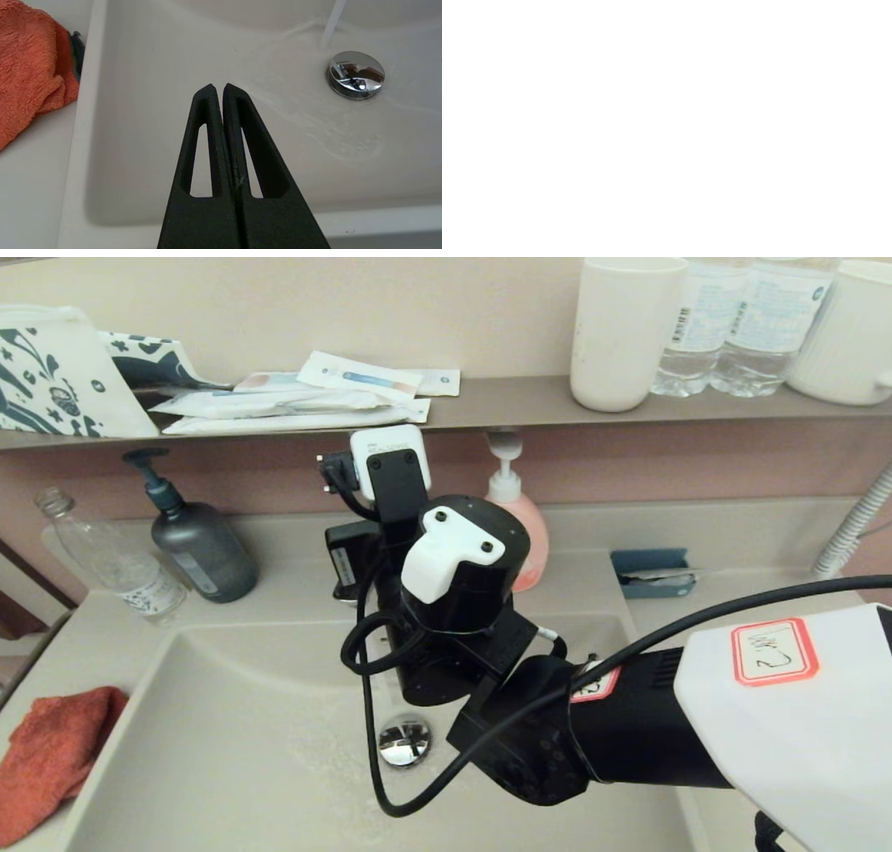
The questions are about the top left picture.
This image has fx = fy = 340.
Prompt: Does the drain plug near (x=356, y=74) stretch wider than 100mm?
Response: no

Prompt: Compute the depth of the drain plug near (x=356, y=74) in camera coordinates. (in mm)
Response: 421

